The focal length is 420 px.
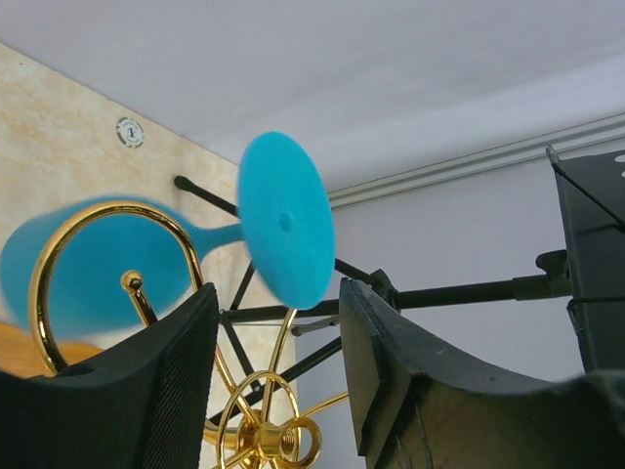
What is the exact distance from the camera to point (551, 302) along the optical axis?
64.0 centimetres

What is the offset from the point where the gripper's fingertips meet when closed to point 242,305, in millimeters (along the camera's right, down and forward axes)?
(-100, 92, 509)

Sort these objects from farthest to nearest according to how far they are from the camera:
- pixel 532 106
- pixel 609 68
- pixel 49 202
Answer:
pixel 532 106, pixel 609 68, pixel 49 202

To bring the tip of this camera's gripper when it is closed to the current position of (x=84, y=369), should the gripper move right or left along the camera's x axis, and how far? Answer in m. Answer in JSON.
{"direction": "left", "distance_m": 0.030}

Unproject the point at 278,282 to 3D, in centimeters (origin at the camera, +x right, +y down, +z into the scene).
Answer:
(-1.4, 1.9, 16.8)

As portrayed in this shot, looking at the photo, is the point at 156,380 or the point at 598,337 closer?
the point at 156,380

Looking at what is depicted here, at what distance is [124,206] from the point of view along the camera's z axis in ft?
0.380

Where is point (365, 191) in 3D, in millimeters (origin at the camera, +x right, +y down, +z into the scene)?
(100, -81, 817)

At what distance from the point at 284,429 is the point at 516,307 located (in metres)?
0.581

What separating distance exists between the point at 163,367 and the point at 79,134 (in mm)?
483

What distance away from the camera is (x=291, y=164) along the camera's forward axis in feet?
0.619

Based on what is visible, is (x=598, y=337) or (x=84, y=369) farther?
(x=598, y=337)

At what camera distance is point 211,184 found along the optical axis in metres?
0.648

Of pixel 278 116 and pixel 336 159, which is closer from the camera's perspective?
pixel 278 116

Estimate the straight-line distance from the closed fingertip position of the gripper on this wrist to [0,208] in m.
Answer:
0.377

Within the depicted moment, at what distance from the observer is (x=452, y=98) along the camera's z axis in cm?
57.5

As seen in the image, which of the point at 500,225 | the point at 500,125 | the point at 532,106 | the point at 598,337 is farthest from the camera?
the point at 500,225

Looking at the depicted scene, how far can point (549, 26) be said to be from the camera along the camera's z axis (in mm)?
461

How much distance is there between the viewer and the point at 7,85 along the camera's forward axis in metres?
0.409

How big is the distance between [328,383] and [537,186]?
0.484 m

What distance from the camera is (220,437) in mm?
179

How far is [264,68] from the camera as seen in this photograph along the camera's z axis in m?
0.494

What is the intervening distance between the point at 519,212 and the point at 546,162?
0.290ft

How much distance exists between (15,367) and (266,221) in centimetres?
33.2

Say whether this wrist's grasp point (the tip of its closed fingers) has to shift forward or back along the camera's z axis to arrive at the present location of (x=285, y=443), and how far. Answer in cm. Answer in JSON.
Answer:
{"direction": "forward", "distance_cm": 2.9}

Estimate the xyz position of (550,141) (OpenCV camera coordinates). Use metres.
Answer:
(0.364, -0.144, 0.672)

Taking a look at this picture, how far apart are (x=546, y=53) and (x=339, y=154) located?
12.40 inches
